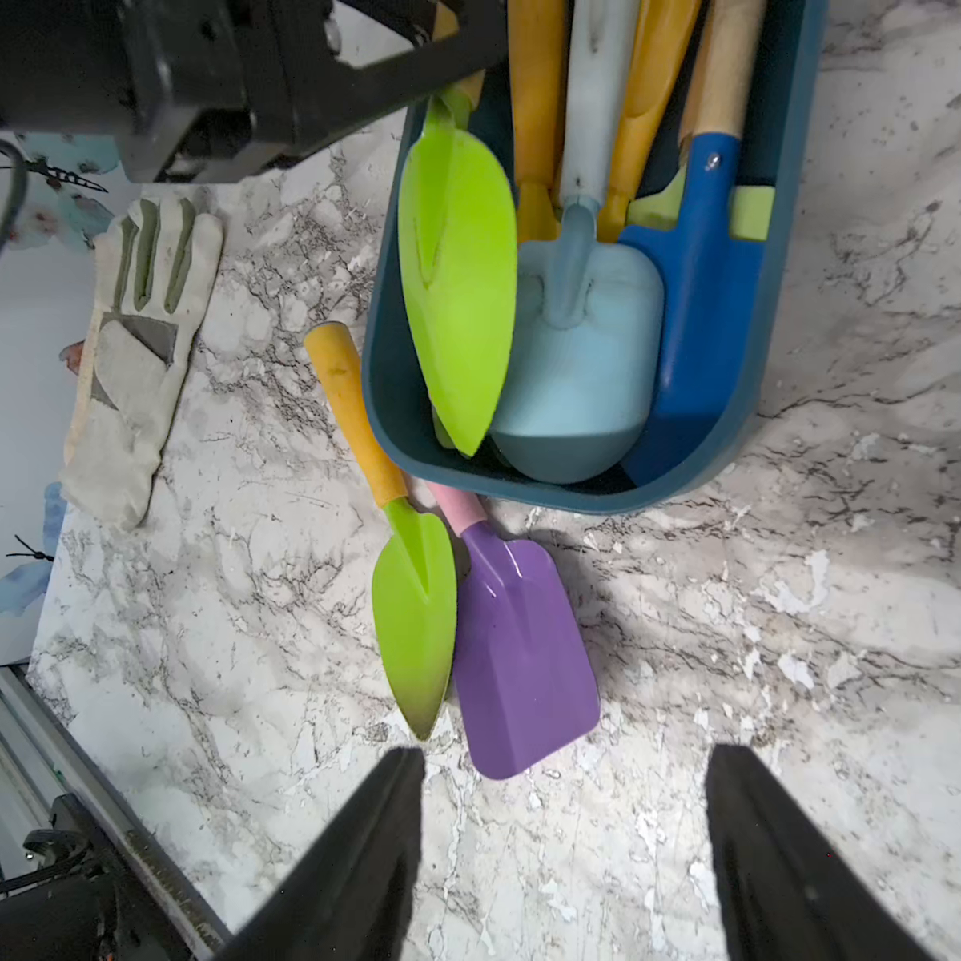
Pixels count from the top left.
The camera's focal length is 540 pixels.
Input: Homework: in the wrist camera image, how far above or below the gripper axis is the light blue shovel at column 578, row 357? Answer in a sentence.
Output: In the tool frame, the up-or-down offset from the tool line to the light blue shovel at column 578, row 357 is 1.4 inches up.
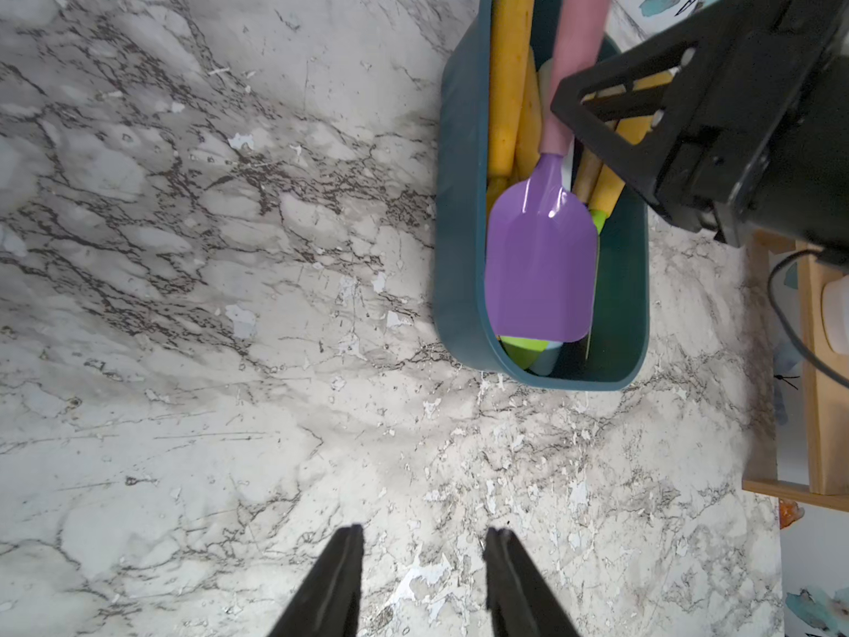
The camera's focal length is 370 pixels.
Input: Homework: in the wrist camera image, how far above or below the gripper axis is the shovel at column 541, row 268? Answer in a sentence.
Output: In the tool frame, the up-or-down offset from the tool line to the shovel at column 541, row 268 is 1.0 inches up.
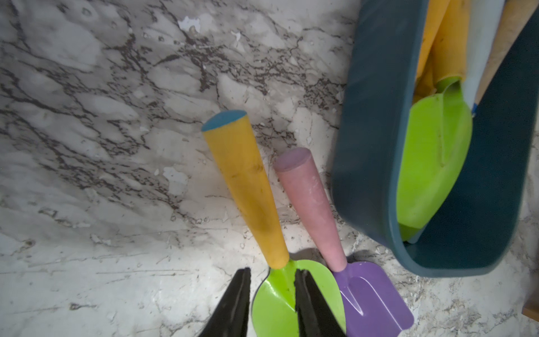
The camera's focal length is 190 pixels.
Input: Homework: in the wrist camera image, how far above or below the gripper axis is the storage box at column 373, row 131? Answer in a sentence.
Output: In the tool frame, the up-or-down offset from the tool line to the storage box at column 373, row 131 is 2.2 inches up.
